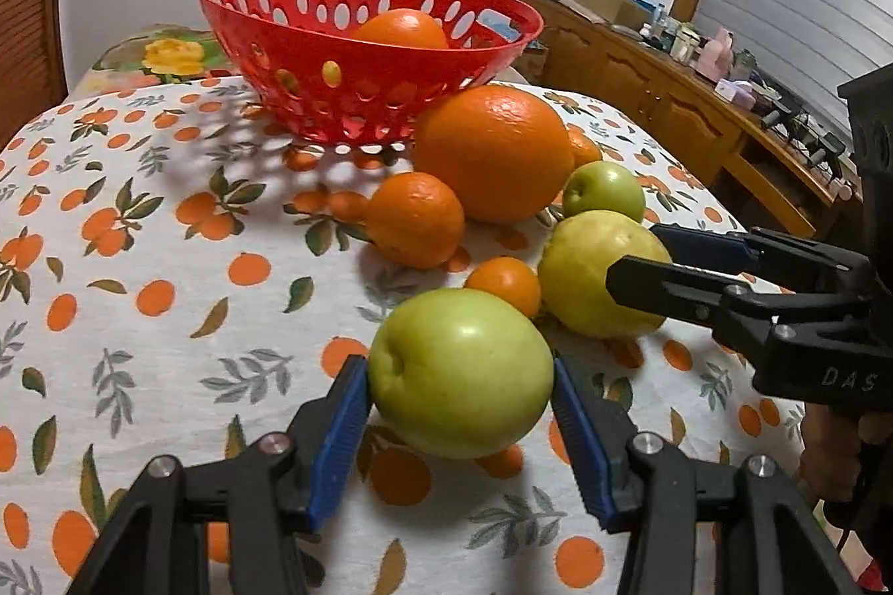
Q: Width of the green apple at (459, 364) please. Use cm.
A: Around 4.9 cm across.
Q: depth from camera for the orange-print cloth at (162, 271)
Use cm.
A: About 15.3 cm from the camera.
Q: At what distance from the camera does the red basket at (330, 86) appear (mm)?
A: That's 187 mm.
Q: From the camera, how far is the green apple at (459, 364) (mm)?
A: Looks like 94 mm.
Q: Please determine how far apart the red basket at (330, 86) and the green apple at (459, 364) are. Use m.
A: Around 0.162 m, point to point.
